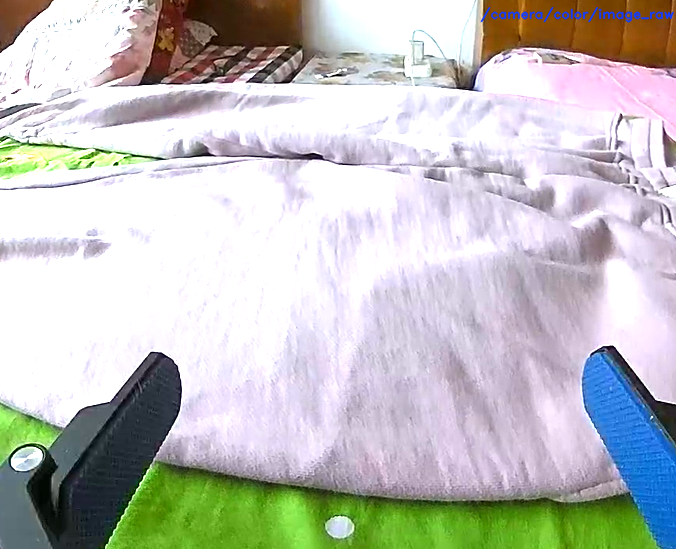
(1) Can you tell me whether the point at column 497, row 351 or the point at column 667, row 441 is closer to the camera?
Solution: The point at column 667, row 441.
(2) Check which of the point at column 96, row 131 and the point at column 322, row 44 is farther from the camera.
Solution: The point at column 322, row 44.
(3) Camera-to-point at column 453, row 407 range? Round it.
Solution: 18cm.
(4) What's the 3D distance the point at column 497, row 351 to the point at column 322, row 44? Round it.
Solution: 162cm.
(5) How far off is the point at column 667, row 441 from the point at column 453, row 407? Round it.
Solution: 12cm.
